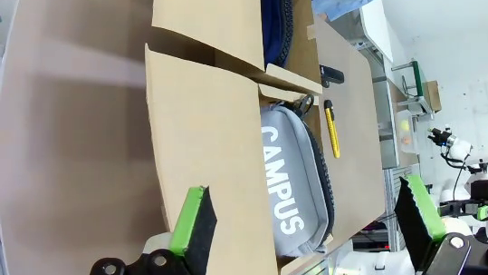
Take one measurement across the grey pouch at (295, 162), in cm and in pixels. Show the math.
Real size: about 18.6 cm
Edges: (288, 108), (308, 253)
Size in the image = sqrt((308 - 288)^2 + (253 - 108)^2) = 146 px
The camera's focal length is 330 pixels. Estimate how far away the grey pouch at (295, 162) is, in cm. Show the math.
Distance = focal length * real size / size in the image = 330 * 18.6 / 146 = 42.0 cm
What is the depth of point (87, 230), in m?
0.251
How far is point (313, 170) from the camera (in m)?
0.408
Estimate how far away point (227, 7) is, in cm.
34.6
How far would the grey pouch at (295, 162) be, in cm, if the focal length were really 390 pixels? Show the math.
Distance = focal length * real size / size in the image = 390 * 18.6 / 146 = 49.7 cm
